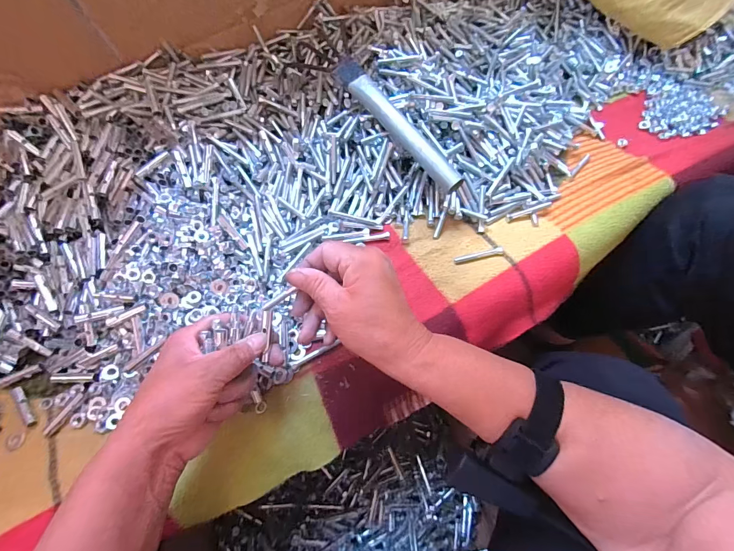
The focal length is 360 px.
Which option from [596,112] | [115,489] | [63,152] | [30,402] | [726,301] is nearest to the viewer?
[115,489]

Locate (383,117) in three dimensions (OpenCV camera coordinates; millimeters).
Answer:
(20, -189, 433)

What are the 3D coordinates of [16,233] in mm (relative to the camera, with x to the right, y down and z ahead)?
(-383, -46, 395)

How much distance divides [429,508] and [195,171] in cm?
52.7

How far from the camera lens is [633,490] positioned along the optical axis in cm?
24.0

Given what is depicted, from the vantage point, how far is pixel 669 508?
234 mm

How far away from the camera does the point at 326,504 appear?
50.1 cm

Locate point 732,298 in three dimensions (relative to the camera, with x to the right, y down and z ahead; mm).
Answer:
(472, 30, 468)

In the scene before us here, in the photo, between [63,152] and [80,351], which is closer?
[80,351]

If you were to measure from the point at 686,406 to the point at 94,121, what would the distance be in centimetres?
128.0

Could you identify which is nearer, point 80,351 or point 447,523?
point 80,351

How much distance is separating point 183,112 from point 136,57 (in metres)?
0.101

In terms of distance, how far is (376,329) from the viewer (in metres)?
0.261

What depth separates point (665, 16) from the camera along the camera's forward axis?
0.531m

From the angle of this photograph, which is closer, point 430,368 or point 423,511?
point 430,368

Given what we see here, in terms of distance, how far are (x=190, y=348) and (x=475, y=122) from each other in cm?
40.4

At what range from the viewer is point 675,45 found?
56.3cm

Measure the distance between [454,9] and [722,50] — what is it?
1.587 ft

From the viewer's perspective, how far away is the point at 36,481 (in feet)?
1.109

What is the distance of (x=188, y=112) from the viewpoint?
0.444 metres

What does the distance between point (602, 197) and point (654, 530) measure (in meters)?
0.379

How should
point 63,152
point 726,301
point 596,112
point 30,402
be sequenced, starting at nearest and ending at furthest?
point 30,402 → point 63,152 → point 726,301 → point 596,112

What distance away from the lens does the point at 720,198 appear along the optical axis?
415mm
